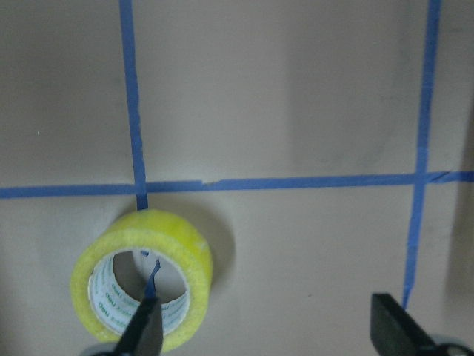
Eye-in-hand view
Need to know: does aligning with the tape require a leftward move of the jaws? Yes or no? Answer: yes
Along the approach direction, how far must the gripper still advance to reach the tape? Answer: Still 12.2 centimeters.
